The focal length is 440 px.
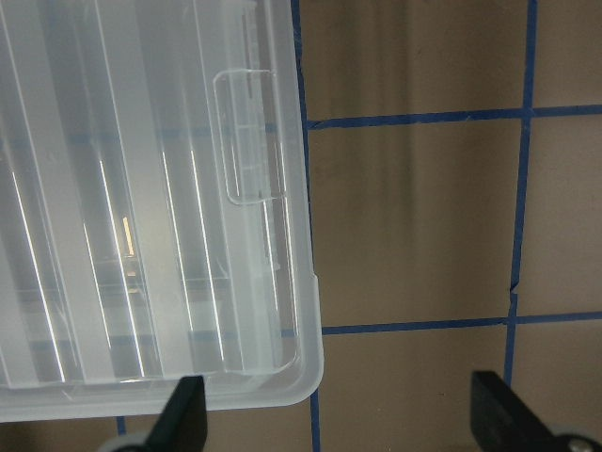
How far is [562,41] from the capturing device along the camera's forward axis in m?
0.442

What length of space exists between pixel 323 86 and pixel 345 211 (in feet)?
0.441

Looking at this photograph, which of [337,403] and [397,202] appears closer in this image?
[397,202]

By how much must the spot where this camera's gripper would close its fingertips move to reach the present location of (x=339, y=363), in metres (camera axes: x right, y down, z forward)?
(0.032, 0.108, 0.371)

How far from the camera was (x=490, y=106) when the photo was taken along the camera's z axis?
0.457 metres

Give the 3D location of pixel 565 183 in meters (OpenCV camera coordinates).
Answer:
(0.288, -0.047, 0.478)

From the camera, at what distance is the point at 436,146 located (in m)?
0.467

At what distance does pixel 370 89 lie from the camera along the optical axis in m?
0.451

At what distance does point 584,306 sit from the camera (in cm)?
51.5

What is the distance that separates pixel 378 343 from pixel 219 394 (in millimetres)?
243

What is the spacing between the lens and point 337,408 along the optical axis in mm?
547

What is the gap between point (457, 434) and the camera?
55.9 cm

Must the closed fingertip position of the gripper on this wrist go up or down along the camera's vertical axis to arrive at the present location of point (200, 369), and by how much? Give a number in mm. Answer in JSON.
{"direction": "down", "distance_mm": 71}

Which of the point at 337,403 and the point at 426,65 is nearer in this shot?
the point at 426,65

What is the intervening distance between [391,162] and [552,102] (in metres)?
0.178

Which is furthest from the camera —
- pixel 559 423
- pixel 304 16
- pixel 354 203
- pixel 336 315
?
pixel 559 423

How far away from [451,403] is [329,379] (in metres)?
0.156

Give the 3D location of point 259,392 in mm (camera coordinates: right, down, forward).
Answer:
(-33, 127, 334)

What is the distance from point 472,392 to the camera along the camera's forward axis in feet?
0.474

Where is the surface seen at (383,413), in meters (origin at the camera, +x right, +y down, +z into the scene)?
(0.101, 0.236, 0.550)

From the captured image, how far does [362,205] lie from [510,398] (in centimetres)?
36.5

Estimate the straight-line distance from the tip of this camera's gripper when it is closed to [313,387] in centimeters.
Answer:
17.1

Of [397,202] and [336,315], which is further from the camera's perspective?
[336,315]

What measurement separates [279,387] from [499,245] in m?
0.308

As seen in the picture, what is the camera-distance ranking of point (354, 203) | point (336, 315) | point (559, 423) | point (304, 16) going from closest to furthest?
point (304, 16) → point (354, 203) → point (336, 315) → point (559, 423)

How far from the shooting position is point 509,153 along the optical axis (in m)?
0.470

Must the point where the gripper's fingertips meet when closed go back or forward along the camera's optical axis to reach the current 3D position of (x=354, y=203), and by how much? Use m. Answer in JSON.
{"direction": "forward", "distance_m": 0.321}
